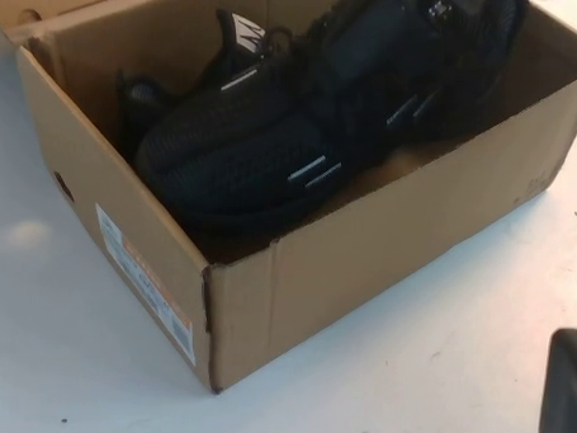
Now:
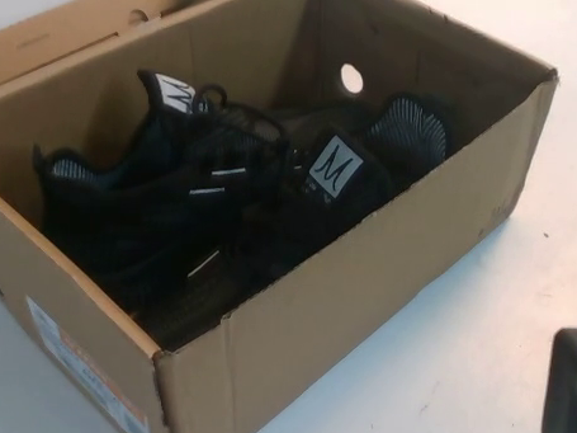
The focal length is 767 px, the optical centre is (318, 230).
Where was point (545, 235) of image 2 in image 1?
[576, 213]
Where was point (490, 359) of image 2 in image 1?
[505, 319]
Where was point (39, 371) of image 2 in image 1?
[98, 272]
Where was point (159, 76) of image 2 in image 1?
[235, 17]
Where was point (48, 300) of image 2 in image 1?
[117, 208]
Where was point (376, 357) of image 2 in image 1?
[400, 302]
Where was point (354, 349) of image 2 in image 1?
[381, 293]
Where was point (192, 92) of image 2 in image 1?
[262, 33]
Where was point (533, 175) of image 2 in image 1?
[574, 155]
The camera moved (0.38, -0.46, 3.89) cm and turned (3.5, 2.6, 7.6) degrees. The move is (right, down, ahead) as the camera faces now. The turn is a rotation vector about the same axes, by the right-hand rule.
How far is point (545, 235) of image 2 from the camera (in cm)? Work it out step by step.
Same point in image 1: (576, 213)
Lens distortion: small
Corrected for the turn = (576, 213) rotated by (-3.5, -2.6, -7.6) degrees = (536, 228)
Disparity in x = 536 - 545 = -9 px, too small to triangulate
Estimated depth ≈ 55.9 cm
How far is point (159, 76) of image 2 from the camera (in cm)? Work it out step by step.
Same point in image 1: (235, 17)
Lens distortion: small
Corrected for the turn = (235, 17) rotated by (-3.5, -2.6, -7.6) degrees = (177, 80)
Disparity in x = 177 - 159 = 18 px
Pixels from centre = 177 - 318 = -141 px
Depth = (focal length × move right - pixels from centre × move ahead) / disparity = (767 × 0.38 - (-141) × 3.89) / 18 = (291.46 - (-548.49)) / 18 = 839.95 / 18 = 46.7 cm
